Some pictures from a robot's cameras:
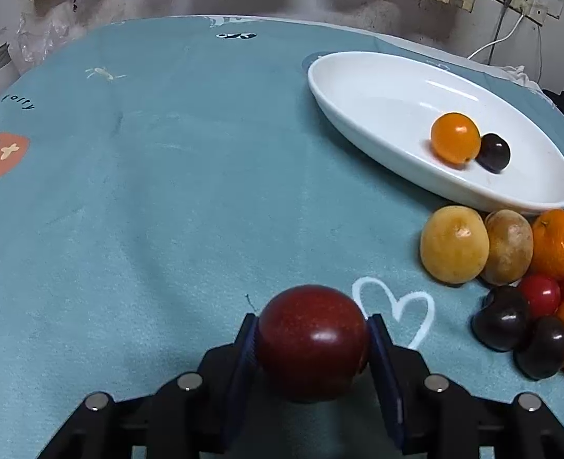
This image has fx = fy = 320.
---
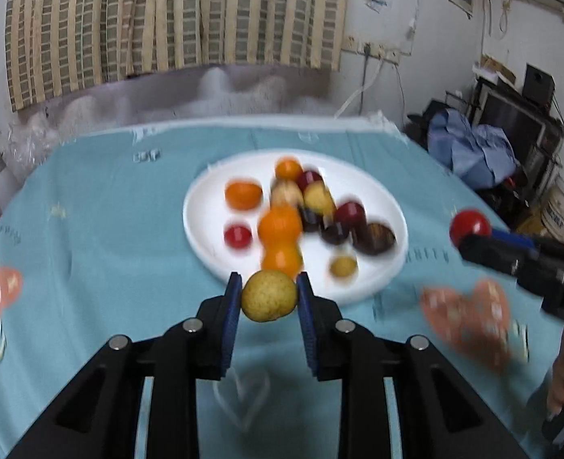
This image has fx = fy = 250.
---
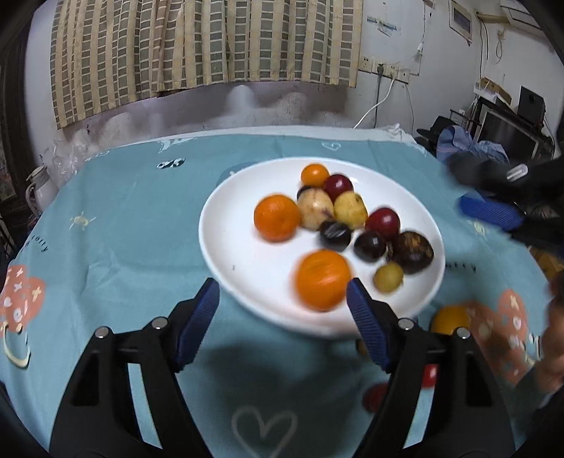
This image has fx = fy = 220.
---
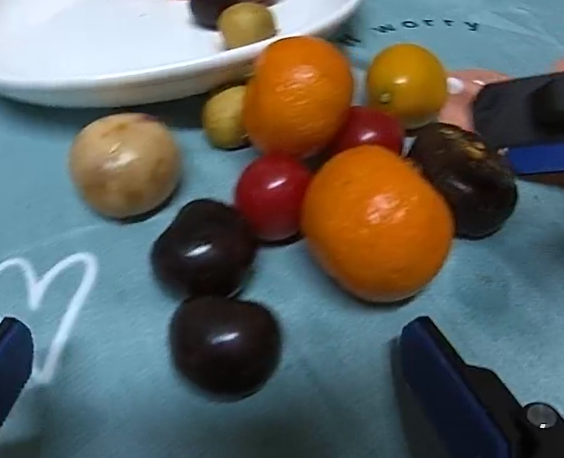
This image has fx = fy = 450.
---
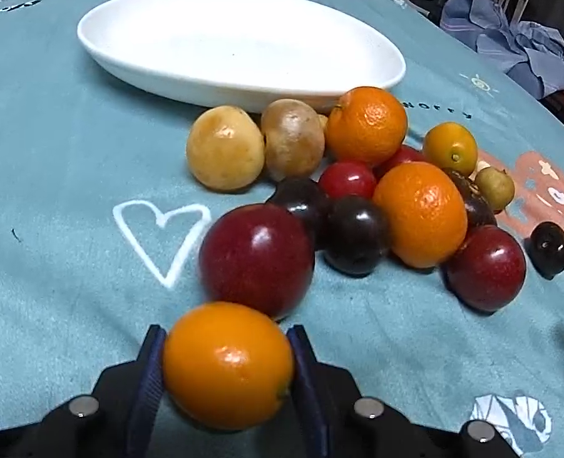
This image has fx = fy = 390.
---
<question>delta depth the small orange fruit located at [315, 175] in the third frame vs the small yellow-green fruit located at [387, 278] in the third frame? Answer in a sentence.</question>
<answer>The small orange fruit located at [315, 175] in the third frame is farther by 108 millimetres.</answer>
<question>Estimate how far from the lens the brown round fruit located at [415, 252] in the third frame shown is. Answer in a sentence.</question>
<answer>It's about 171 millimetres away.</answer>
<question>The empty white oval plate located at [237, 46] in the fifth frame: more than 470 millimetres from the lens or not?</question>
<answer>no</answer>
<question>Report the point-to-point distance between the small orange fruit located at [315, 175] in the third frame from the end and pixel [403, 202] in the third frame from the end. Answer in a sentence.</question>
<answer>I'd say 123 millimetres.</answer>
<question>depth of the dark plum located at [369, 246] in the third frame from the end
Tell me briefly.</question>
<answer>184 millimetres or so.</answer>
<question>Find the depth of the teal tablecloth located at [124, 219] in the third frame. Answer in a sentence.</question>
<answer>I'd say 228 millimetres.</answer>
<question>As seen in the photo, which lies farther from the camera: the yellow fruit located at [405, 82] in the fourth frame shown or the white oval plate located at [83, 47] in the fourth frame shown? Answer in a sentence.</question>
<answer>The white oval plate, it's more distant.</answer>
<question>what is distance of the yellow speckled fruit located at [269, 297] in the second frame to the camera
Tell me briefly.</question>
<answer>106 millimetres or so.</answer>
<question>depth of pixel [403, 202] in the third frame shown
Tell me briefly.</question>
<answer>Looks like 249 millimetres.</answer>
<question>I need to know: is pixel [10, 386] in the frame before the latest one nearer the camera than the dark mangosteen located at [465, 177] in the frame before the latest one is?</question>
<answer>yes</answer>
